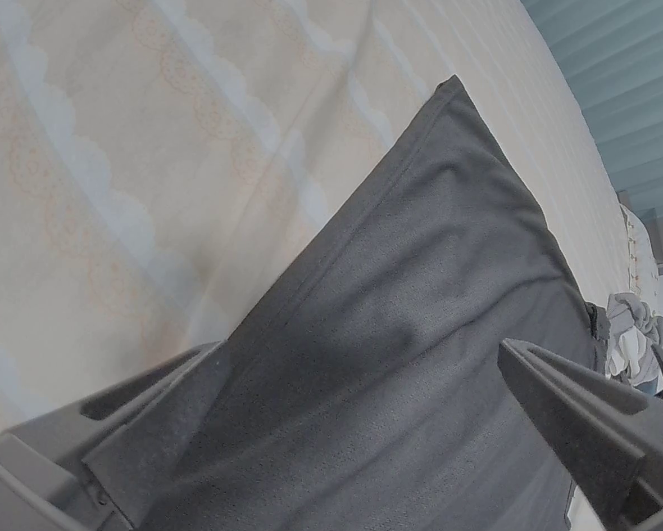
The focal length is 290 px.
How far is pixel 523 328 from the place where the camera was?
0.25 metres

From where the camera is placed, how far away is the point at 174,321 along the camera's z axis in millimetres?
112

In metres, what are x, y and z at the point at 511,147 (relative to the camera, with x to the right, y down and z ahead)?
(0.217, -0.135, 0.291)

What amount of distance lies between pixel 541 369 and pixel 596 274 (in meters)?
0.63

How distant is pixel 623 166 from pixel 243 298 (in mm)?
1936

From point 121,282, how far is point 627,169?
199.8 centimetres

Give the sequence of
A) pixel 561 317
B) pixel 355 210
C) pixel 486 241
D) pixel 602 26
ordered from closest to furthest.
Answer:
pixel 355 210 < pixel 486 241 < pixel 561 317 < pixel 602 26

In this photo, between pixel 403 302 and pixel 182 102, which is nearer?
pixel 182 102

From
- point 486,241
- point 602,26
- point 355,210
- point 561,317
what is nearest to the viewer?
point 355,210

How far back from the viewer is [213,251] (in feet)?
0.40

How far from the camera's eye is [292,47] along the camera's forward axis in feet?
0.47

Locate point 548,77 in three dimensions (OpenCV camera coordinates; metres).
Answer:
(0.575, -0.476, 0.537)

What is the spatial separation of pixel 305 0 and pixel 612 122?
5.645 ft

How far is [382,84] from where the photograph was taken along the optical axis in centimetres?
18.2

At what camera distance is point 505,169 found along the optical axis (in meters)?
0.25

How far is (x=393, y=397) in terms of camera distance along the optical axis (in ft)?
0.51

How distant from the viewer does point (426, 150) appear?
0.614 ft

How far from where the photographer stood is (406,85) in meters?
0.20

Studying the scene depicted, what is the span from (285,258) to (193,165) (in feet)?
0.19

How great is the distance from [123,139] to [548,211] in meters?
0.46

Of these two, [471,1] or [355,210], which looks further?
[471,1]

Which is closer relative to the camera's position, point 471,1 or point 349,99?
point 349,99

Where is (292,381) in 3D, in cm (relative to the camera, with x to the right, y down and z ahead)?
(-1.7, 5.1, 12.8)
